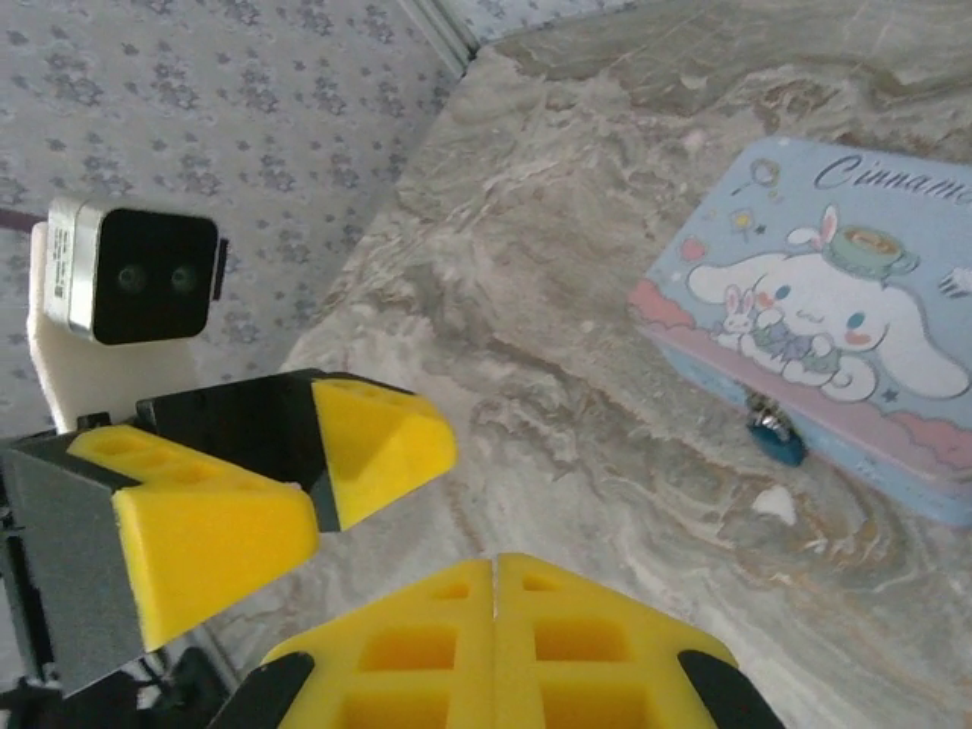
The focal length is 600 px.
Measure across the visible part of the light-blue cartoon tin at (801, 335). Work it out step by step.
Actual size ≈ 16.4 cm
Edges: (801, 140), (801, 457)
Apparent size = 457 - 140 = 317 px
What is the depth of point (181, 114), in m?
0.603
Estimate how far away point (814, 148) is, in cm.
30.1
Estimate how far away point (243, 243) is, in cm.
67.4
